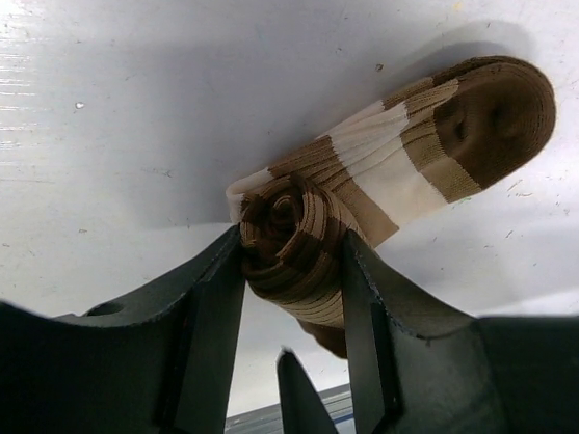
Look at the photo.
Prompt: Test item: indicate whether the rolled brown striped sock at (395, 158) is located left or right of the gripper.
Response: Right

Prompt: depth from camera for the rolled brown striped sock at (395, 158)
In millimeters, please.
Response: 155 millimetres

